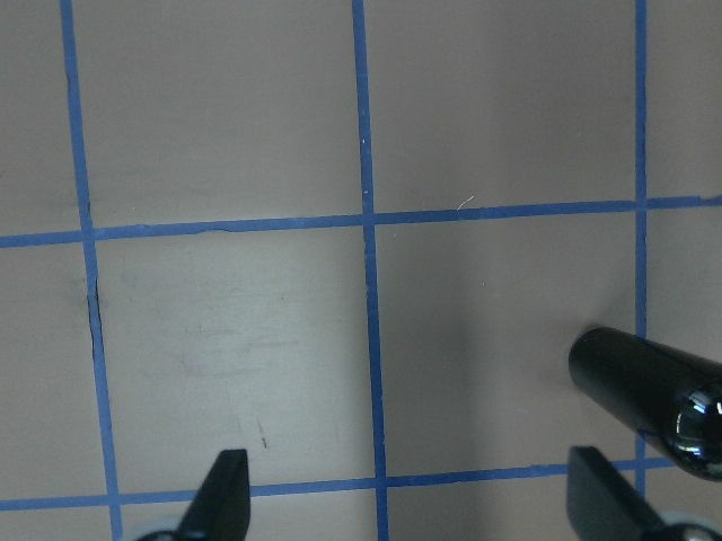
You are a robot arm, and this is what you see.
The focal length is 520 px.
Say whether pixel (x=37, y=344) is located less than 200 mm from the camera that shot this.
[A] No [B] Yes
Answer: A
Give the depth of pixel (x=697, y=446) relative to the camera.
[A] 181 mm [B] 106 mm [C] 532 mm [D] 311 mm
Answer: D
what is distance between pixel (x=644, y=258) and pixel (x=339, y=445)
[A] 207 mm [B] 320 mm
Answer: B
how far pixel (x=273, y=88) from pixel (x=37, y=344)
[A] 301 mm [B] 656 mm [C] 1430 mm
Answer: A
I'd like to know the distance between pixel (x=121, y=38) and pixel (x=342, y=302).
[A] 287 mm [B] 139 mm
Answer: A
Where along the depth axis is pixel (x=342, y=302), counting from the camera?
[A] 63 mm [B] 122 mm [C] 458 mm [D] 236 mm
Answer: C
